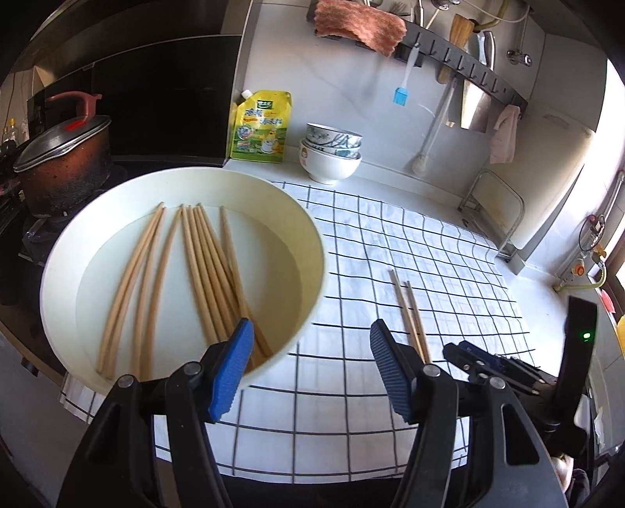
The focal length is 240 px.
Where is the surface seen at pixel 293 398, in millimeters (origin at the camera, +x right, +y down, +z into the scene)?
(-17, 121, 189)

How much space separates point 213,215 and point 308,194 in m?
0.185

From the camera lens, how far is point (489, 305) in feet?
1.125

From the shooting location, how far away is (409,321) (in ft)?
0.913

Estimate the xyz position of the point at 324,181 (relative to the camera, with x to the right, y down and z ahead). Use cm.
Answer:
(2.7, -17.4, 49.5)

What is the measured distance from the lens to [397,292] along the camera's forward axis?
12.37 inches

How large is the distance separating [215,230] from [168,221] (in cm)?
7.0

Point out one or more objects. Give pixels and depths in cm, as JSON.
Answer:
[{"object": "bowl", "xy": [313, 242], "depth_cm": 23.9}]

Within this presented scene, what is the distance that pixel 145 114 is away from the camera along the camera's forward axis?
371 mm

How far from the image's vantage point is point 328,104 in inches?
18.34

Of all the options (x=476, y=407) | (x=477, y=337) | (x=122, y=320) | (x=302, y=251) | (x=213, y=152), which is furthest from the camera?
(x=213, y=152)

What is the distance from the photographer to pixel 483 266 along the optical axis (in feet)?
1.416

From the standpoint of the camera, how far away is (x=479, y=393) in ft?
0.198

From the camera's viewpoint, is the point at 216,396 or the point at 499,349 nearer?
the point at 216,396

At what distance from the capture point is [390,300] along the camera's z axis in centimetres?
30.0

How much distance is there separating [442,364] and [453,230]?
31.8cm

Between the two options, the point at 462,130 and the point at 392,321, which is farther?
the point at 462,130

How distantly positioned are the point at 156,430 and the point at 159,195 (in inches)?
11.17
